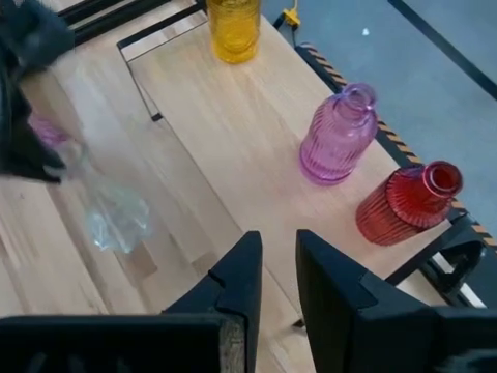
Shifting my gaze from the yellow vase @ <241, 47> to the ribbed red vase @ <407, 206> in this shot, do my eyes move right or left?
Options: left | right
right
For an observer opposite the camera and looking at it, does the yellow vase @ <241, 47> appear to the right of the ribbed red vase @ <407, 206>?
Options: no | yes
yes
